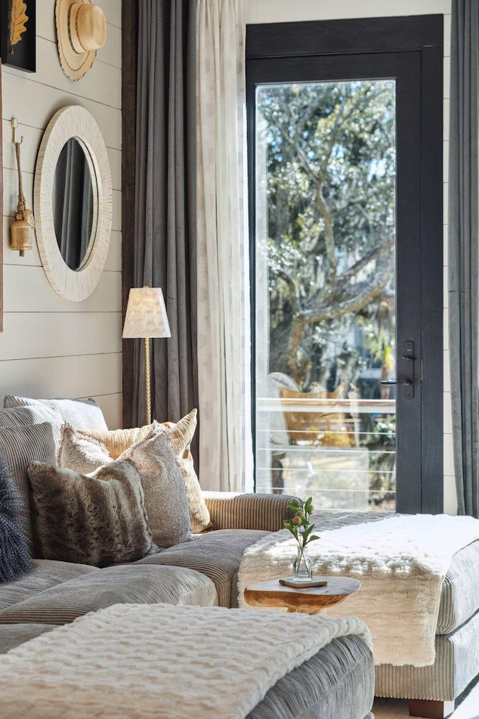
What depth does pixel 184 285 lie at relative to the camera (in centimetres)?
467

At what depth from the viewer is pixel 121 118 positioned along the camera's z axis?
186 inches

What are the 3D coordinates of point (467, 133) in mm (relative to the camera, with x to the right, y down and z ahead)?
(1064, -1055, 4368)

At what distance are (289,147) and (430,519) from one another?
210cm

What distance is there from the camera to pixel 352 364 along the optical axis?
4684 mm

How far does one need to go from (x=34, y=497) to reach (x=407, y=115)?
8.79ft

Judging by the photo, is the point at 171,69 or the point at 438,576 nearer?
the point at 438,576

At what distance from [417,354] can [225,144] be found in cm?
141

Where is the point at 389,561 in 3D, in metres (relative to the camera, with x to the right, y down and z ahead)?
(0.47, 0.64, 2.95)

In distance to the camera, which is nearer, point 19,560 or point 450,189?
point 19,560

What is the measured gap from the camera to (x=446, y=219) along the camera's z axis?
4473mm

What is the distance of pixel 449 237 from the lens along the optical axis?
4387mm

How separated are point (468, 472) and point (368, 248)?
1199 millimetres

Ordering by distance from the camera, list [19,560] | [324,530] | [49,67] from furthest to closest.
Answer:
[49,67]
[324,530]
[19,560]

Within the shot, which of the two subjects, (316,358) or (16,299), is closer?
(16,299)

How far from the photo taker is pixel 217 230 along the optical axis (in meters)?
4.63

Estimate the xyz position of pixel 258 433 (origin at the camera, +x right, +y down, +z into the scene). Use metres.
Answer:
(0.09, 0.38, 4.79)

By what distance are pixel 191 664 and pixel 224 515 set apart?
75.4 inches

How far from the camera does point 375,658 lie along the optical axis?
2884 millimetres

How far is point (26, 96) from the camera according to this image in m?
3.85

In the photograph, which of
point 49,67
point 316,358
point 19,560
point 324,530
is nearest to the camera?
point 19,560

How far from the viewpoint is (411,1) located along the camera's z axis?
4501 mm

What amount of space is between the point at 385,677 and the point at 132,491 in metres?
1.02
